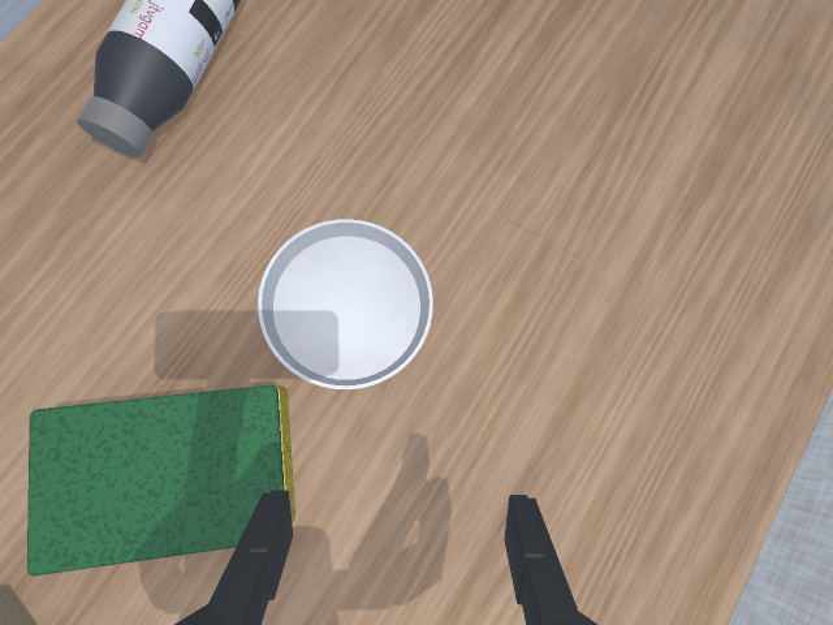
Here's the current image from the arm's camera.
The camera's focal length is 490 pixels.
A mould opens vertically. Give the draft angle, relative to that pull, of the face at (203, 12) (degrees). 33°
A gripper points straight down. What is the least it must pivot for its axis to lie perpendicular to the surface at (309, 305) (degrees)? 0°
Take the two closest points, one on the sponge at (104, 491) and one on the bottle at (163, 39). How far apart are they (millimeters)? 123mm
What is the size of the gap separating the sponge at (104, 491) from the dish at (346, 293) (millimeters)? 9mm
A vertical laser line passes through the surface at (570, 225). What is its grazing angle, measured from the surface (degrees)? 90°
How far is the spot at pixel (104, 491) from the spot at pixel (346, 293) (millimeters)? 138mm
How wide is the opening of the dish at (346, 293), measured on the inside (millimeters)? 84mm
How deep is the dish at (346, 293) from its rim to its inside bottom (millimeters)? 12mm
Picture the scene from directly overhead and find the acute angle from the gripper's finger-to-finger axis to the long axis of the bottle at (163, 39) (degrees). 71°
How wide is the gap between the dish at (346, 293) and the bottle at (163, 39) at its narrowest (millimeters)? 84mm
